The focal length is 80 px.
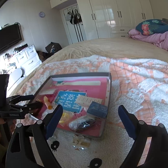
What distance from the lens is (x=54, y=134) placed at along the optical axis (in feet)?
0.606

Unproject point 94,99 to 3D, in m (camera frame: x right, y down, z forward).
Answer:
(0.028, 0.041, 0.208)

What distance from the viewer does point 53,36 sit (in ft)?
7.279

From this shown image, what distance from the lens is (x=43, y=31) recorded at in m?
1.762

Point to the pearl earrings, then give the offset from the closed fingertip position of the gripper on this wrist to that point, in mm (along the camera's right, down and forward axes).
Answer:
(80,148), offset (-23, 101, 2)

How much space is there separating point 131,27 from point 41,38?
8.708 ft

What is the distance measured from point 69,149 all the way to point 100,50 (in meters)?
0.749

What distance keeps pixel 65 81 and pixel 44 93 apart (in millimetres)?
113

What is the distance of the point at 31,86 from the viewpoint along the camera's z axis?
1.466 ft

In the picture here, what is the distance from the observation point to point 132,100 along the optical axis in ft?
0.655

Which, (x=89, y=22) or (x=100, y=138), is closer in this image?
(x=100, y=138)

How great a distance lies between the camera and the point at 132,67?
0.985ft

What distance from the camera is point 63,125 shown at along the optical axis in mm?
180

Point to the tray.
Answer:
[108,90]

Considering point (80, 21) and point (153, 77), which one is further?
point (80, 21)

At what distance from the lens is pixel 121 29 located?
5.844 ft

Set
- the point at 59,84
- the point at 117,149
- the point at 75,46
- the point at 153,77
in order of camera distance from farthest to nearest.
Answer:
the point at 75,46 > the point at 59,84 > the point at 153,77 > the point at 117,149

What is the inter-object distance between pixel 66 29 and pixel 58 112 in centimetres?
364.0

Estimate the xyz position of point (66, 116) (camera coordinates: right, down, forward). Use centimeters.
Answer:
(-5.0, 8.7, 20.0)
